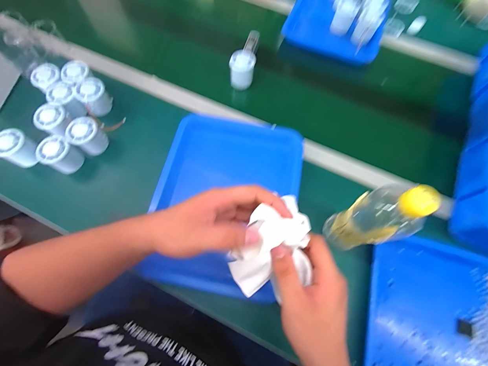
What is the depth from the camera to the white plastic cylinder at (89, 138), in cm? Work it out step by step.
Edges: (69, 123), (108, 147)
Actual size parallel to the image plane ≈ 9.4 cm
Apparent size = √((108 − 69)² + (147 − 123)²) = 46 px
Focal length ≈ 230 px
Depth = focal length × actual size / apparent size = 230 × 9.4 / 46 = 47.0 cm
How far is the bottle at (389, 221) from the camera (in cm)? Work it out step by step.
Edges: (322, 228), (441, 201)
Actual size parallel to the image plane ≈ 17.9 cm
Apparent size = √((441 − 322)² + (228 − 201)²) = 122 px
Depth = focal length × actual size / apparent size = 230 × 17.9 / 122 = 33.7 cm
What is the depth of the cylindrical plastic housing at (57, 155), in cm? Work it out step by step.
Edges: (38, 144), (82, 165)
Actual size parallel to the image plane ≈ 9.7 cm
Apparent size = √((82 − 38)² + (165 − 144)²) = 49 px
Depth = focal length × actual size / apparent size = 230 × 9.7 / 49 = 45.5 cm
